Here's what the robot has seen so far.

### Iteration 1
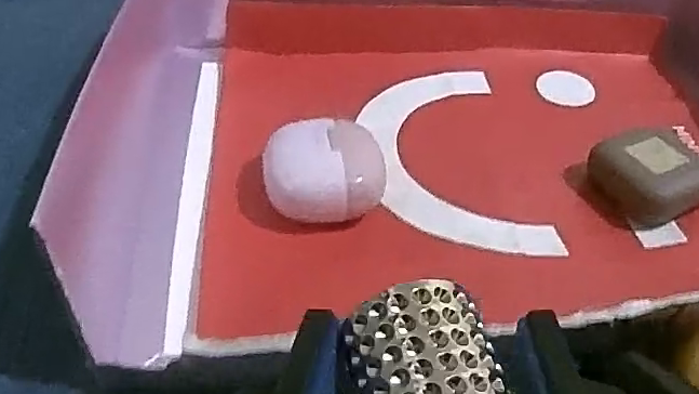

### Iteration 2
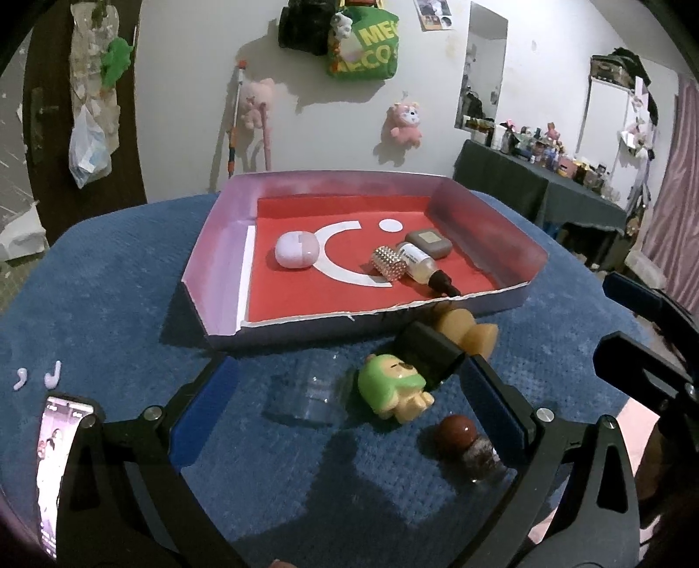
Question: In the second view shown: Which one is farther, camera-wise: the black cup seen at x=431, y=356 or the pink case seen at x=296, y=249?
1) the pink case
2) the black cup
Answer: 1

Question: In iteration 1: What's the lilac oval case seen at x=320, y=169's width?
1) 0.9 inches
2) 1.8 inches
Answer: 2

